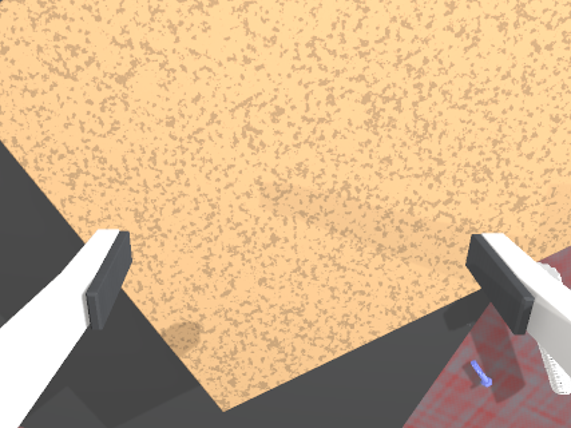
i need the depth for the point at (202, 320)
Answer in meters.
0.193

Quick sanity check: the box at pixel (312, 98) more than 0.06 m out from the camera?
Yes.

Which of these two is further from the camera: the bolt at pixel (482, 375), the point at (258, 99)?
bolt at pixel (482, 375)

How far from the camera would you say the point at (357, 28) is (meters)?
0.151

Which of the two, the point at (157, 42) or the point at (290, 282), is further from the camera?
point at (290, 282)

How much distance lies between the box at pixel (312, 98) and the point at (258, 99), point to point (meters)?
0.018

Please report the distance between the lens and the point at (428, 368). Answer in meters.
0.269

